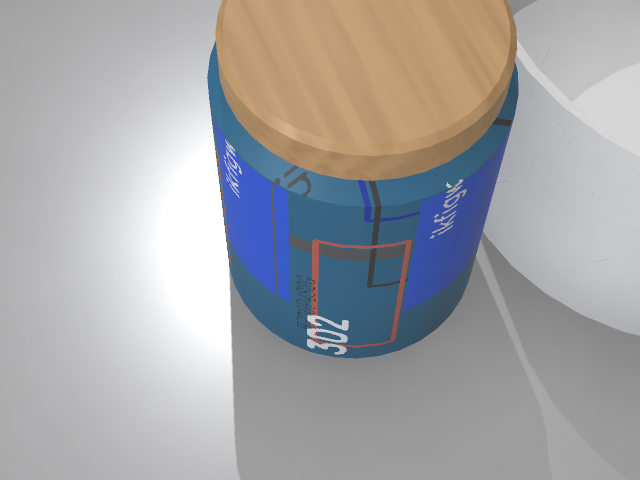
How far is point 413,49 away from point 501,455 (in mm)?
141

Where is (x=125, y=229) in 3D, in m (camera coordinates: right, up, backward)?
(-0.069, 0.004, -0.395)

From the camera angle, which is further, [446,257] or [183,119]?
[183,119]

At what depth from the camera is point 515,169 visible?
35.0 cm

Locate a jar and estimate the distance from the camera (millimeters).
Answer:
(358, 160), 271 millimeters

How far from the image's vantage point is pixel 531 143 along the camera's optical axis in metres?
0.332

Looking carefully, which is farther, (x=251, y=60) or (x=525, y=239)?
(x=525, y=239)

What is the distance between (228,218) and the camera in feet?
1.107

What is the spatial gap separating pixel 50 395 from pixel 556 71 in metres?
0.221

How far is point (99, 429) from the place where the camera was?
1.175ft

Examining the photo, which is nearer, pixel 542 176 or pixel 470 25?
pixel 470 25

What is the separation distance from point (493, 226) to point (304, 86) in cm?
13.1

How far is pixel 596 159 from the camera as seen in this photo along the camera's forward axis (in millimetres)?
311

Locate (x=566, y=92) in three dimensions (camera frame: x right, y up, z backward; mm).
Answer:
(93, 56, -423)

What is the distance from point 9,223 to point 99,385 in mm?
72

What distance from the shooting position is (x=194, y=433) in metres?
0.358

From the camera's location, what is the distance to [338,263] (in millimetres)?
310

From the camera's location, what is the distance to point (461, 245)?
12.84 inches
